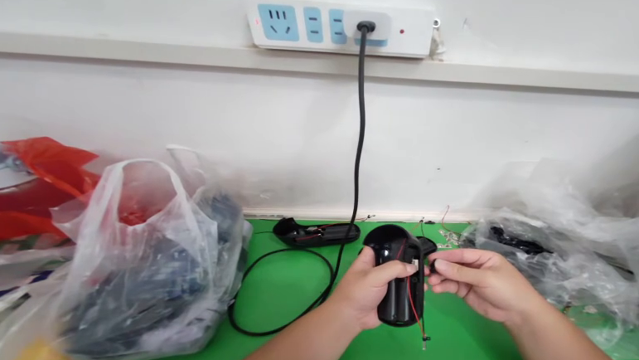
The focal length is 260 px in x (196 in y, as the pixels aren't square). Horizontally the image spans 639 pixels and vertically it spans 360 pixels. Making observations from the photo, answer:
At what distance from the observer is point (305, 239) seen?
0.46 meters

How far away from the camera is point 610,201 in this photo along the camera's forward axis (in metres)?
0.36

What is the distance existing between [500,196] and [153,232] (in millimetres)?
526

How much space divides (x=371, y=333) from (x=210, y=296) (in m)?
0.20

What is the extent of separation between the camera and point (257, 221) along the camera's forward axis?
1.821 ft

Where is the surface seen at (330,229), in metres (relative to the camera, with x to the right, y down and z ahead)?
(0.018, 0.115, 0.464)

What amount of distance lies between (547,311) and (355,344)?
232mm

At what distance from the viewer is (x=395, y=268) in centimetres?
24.4

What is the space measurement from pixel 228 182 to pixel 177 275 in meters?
0.25

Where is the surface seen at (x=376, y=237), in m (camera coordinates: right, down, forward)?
(0.067, 0.093, 0.305)

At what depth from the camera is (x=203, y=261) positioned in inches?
13.82

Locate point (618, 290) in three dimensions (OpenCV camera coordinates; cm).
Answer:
(34.9, 17.0, 20.4)

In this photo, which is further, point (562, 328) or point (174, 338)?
point (174, 338)

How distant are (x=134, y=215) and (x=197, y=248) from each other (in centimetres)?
11.4

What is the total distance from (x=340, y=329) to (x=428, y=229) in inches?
11.71

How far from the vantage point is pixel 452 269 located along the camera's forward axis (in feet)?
0.79

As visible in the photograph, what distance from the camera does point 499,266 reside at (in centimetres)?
22.7

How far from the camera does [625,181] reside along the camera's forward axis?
33.9 cm

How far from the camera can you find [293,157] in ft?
1.55

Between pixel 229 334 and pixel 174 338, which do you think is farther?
pixel 229 334
